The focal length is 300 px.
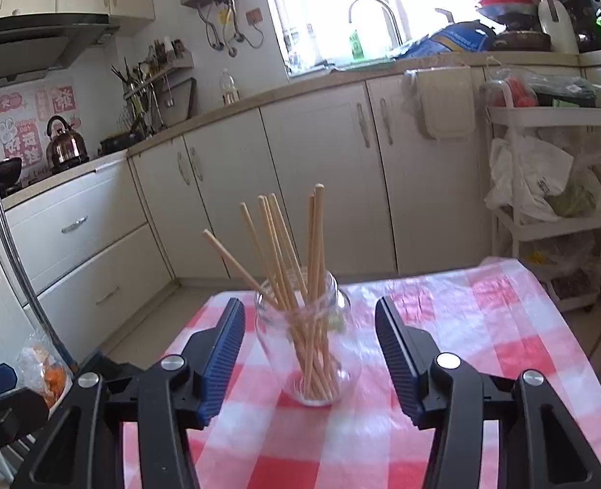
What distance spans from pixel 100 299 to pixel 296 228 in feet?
2.951

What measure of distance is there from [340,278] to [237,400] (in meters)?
0.890

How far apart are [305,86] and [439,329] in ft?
2.704

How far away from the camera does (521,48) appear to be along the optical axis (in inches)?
22.61

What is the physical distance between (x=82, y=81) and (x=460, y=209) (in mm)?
2174

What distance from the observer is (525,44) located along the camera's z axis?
0.559 m

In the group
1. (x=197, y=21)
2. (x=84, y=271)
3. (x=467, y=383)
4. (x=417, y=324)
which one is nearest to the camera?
(x=467, y=383)

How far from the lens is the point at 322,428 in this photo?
22.9cm

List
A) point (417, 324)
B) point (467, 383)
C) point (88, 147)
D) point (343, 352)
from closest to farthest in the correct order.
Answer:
point (467, 383)
point (343, 352)
point (417, 324)
point (88, 147)

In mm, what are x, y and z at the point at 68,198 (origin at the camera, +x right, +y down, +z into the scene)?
(-943, -171, 929)

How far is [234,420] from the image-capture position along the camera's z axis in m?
0.252

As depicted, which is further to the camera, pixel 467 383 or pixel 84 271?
pixel 84 271

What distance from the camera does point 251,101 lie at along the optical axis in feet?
3.057

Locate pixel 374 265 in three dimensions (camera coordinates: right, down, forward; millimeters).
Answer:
(266, 77, 1060)

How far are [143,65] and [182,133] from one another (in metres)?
0.900

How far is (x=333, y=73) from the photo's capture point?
0.802 metres

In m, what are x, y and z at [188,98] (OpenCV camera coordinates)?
(-0.649, -0.823, 1.480)

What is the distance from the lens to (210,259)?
133.7 cm

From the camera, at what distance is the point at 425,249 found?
953mm

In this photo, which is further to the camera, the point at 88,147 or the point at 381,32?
the point at 88,147

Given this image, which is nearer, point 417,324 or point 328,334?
point 328,334

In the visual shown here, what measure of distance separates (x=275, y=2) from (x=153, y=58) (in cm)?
80.6

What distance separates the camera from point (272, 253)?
0.252 metres
